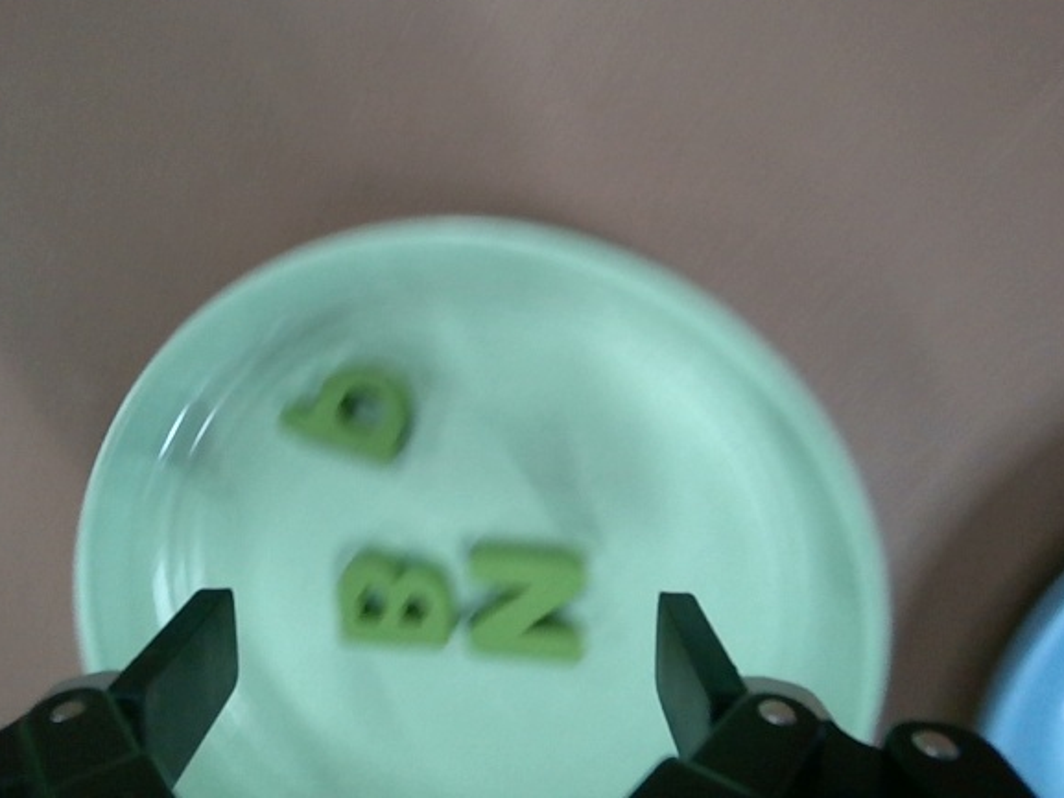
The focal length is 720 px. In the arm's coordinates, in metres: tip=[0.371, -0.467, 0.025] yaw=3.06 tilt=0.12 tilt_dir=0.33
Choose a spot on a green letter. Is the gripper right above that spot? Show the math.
Green letter: at (535, 577)
Spot straight below the gripper: (464, 581)
Offset right in the image ≈ 0.020 m
Offset up in the image ≈ 0.005 m
Image right, in the arm's axes = (cos(yaw), sin(yaw)) = (cos(3.06), sin(3.06)) = (-0.997, 0.082)
Image up, in the arm's axes = (-sin(yaw), cos(yaw)) = (-0.082, -0.997)
Move = offset right × image right + offset up × image up = 0.020 × (-0.997, 0.082) + 0.005 × (-0.082, -0.997) = (-0.020, -0.003) m
New position = tip + move = (0.371, -0.467) + (-0.020, -0.003) = (0.351, -0.470) m
Distance to move = √((-0.020)² + (-0.003)²) = 0.02022 m
Lined up (within 0.02 m)? 0.02022 ≥ 0.02, so no
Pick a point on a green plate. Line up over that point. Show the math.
Green plate: at (602, 421)
Spot straight below the gripper: (464, 581)
Offset right in the image ≈ 0.036 m
Offset up in the image ≈ 0.044 m
Image right, in the arm's axes = (cos(yaw), sin(yaw)) = (cos(3.06), sin(3.06)) = (-0.997, 0.082)
Image up, in the arm's axes = (-sin(yaw), cos(yaw)) = (-0.082, -0.997)
Move = offset right × image right + offset up × image up = 0.036 × (-0.997, 0.082) + 0.044 × (-0.082, -0.997) = (-0.040, -0.041) m
New position = tip + move = (0.371, -0.467) + (-0.040, -0.041) = (0.331, -0.508) m
Distance to move = √((-0.040)² + (-0.041)²) = 0.057 m
Lined up before the move (within 0.02 m)? 0.057 ≥ 0.02, so no
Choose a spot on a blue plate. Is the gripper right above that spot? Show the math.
Blue plate: at (1028, 723)
Spot straight below the gripper: (464, 581)
Offset right in the image ≈ 0.137 m
Offset up in the image ≈ -0.027 m
Image right, in the arm's axes = (cos(yaw), sin(yaw)) = (cos(3.06), sin(3.06)) = (-0.997, 0.082)
Image up, in the arm's axes = (-sin(yaw), cos(yaw)) = (-0.082, -0.997)
Move = offset right × image right + offset up × image up = 0.137 × (-0.997, 0.082) + (-0.027) × (-0.082, -0.997) = (-0.134, 0.038) m
New position = tip + move = (0.371, -0.467) + (-0.134, 0.038) = (0.237, -0.429) m
Distance to move = √((-0.134)² + 0.038²) = 0.139 m
Lined up (within 0.02 m)? 0.139 ≥ 0.02, so no
